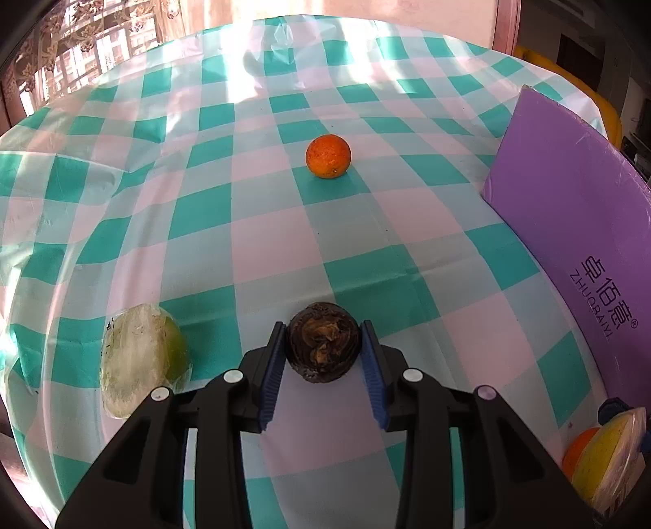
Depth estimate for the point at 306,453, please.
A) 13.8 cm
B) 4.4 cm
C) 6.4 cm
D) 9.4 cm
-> D
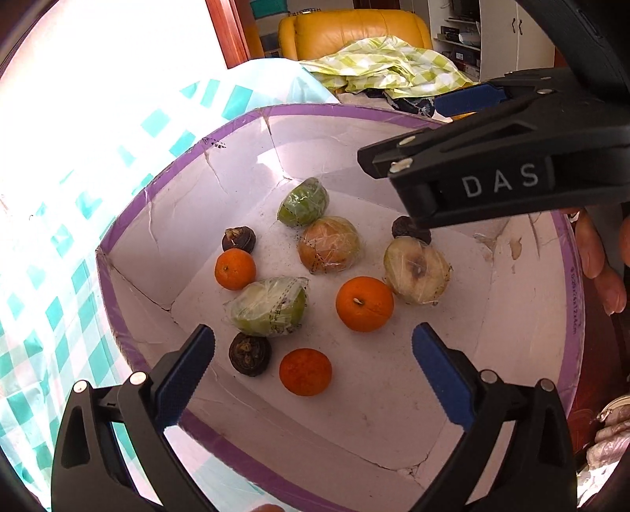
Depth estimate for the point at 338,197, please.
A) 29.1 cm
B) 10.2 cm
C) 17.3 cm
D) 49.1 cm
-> A
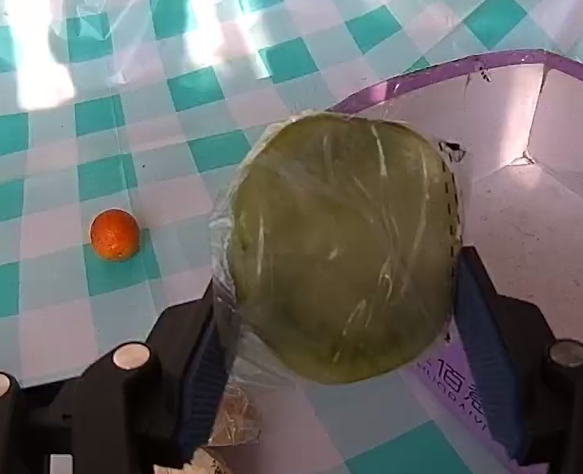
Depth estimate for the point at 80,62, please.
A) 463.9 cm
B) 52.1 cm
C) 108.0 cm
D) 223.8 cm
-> B
